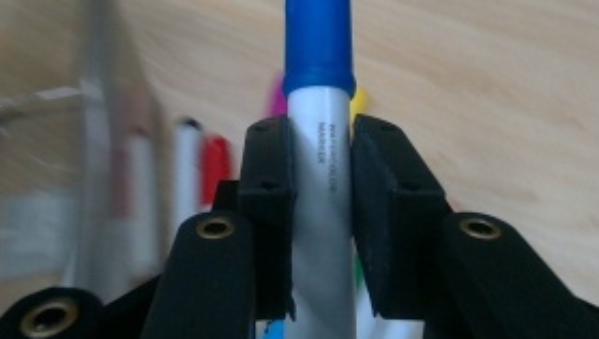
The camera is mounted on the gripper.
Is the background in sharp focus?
No, the things in the background look blurry.
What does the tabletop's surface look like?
It has a pale wood-grain look.
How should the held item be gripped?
Hold it firmly around the barrel without squeezing too hard, so the cap stays free.
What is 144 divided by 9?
144 divided by 9 is 16.
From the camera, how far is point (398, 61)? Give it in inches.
12.2 inches
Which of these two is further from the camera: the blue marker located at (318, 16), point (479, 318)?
The blue marker located at (318, 16)
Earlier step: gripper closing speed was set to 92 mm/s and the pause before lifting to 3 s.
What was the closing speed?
92 mm/s
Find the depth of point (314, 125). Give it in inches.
4.2 inches
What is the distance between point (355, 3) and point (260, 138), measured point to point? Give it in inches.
10.4 inches
